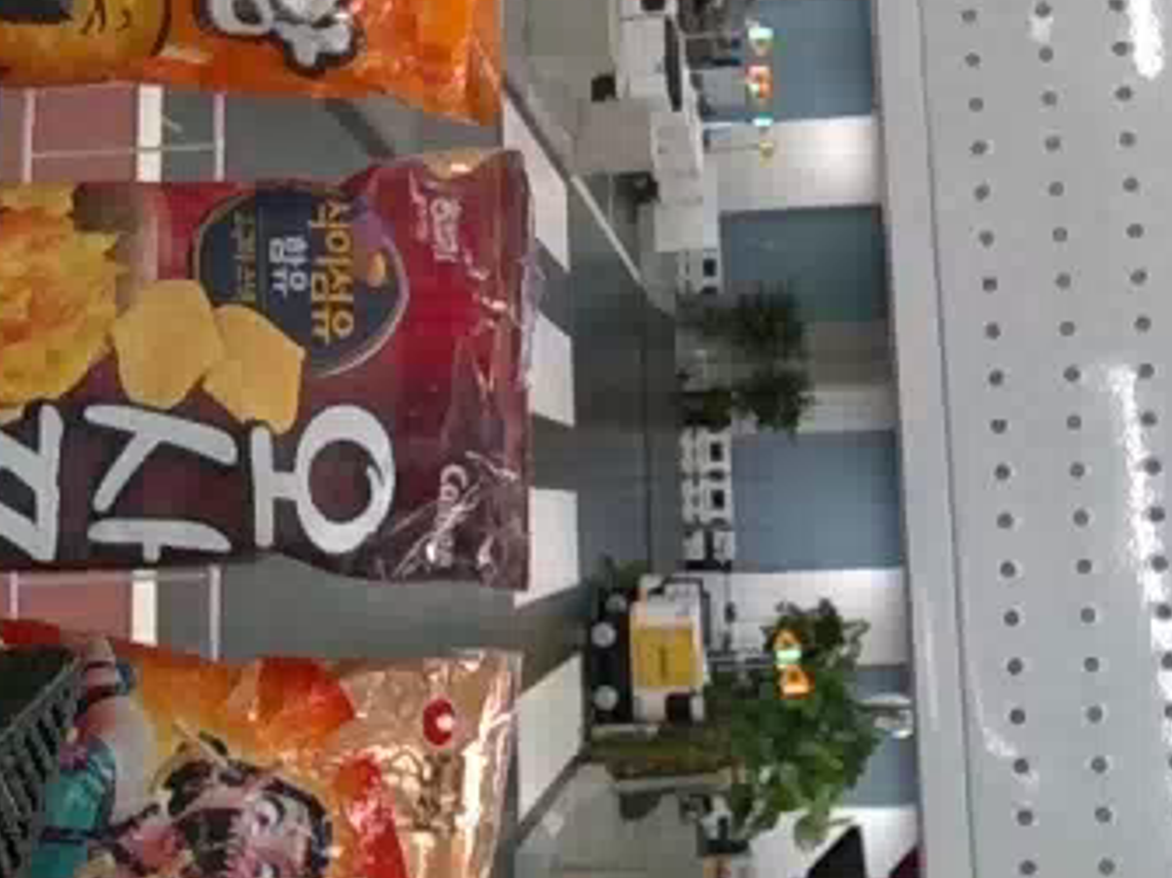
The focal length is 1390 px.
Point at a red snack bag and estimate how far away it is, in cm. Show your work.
Location: (82, 372)
Endpoints: (168, 186), (176, 560)
Size in the image = √((176 - 168)² + (560 - 186)²) = 374 px
True size ≈ 12.1 cm
Distance = focal length × true size / size in the image = 1390 × 12.1 / 374 = 45.0 cm
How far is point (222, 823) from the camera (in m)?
0.429
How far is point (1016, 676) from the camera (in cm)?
45.3
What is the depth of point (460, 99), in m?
0.516
